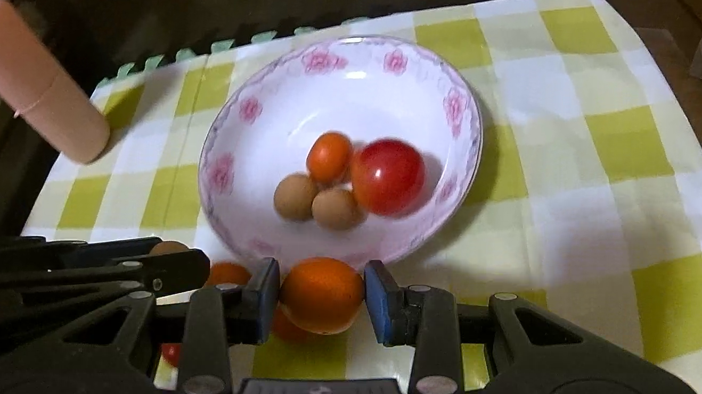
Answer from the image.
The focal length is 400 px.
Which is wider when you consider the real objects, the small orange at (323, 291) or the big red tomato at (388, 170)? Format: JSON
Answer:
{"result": "big red tomato"}
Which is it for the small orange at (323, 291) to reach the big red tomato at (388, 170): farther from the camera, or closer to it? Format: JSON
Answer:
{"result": "farther"}
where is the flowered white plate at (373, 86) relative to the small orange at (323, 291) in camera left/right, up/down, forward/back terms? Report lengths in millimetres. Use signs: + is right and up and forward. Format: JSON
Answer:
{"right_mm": 38, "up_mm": 104, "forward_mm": 154}
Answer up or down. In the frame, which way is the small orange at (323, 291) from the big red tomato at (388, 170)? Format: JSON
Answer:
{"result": "down"}
